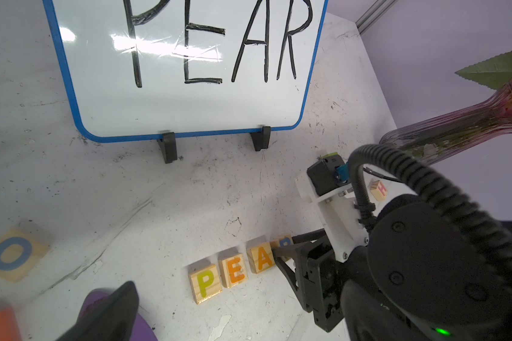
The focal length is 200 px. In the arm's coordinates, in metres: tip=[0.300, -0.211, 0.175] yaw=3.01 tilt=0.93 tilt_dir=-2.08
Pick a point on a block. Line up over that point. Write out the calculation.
Block: at (206, 282)
Spot straight below the gripper: (180, 275)
Error right in the image ≈ 0.026 m
Error up in the image ≈ -0.007 m
Image right, in the arm's axes = (cos(yaw), sin(yaw)) = (cos(3.01), sin(3.01)) = (-0.991, 0.131)
Image up, in the arm's axes = (-sin(yaw), cos(yaw)) = (-0.131, -0.991)
Move = error right * image right + error up * image up = 0.026 * (-0.991, 0.131) + (-0.007) * (-0.131, -0.991) = (-0.025, 0.010) m
New position = tip + move = (0.300, -0.211) + (-0.025, 0.010) = (0.275, -0.201) m
Length of the move = sqrt((-0.025)^2 + 0.010^2) = 0.027 m
Lined up already (within 0.02 m)? 0.027 >= 0.02, so no
